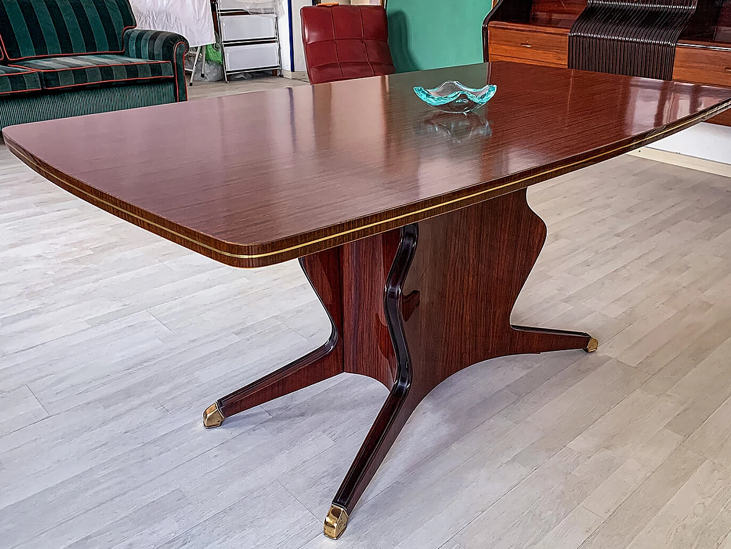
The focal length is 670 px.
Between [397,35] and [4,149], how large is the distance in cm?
262

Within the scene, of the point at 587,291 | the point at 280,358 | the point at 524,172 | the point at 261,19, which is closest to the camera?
the point at 524,172

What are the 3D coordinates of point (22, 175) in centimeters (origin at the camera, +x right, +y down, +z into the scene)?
(-169, -49, 335)

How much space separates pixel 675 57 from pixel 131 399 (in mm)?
2771

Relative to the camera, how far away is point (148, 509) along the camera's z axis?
1301 mm

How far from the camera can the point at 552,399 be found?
1649 mm

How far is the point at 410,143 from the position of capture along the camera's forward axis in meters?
1.24

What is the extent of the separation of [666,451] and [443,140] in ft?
2.77

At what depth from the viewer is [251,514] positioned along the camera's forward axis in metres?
1.29

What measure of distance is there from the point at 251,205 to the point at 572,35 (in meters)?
3.08

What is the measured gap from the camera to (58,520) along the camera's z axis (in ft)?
4.18

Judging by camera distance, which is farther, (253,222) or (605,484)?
(605,484)

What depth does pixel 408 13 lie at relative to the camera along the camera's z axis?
4577 millimetres

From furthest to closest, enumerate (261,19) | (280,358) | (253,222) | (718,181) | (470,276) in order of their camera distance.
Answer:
(261,19)
(718,181)
(280,358)
(470,276)
(253,222)

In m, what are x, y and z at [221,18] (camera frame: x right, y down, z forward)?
(-1.23, -2.18, 5.76)

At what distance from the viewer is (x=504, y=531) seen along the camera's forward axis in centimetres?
125

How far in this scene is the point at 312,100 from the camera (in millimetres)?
1638

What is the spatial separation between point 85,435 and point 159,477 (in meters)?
0.24

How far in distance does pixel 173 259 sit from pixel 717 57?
2419 millimetres

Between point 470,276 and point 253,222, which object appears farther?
point 470,276

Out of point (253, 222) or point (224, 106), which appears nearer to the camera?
point (253, 222)

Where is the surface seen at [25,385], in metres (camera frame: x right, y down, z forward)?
(-0.84, 0.28, 1.68)

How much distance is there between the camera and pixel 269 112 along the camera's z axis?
1.48 metres
